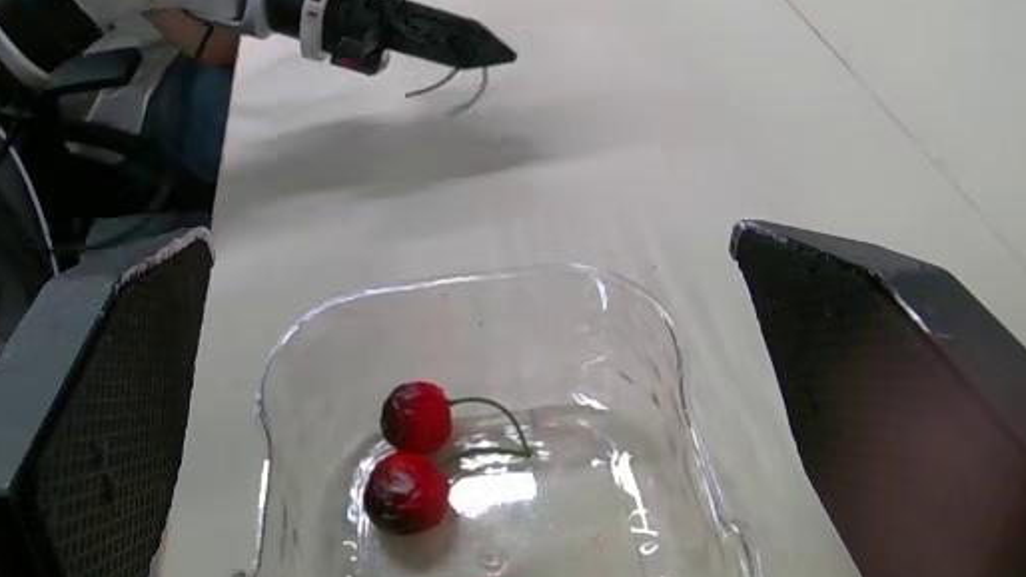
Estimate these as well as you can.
If the items were listed from top to bottom as they appear in the image, would the stem at <474, 400> come after the red cherry at <408, 490>? no
Treating the picture as a map oriented with south at the top, which is further south: the red cherry at <408, 490> or the stem at <474, 400>? the stem
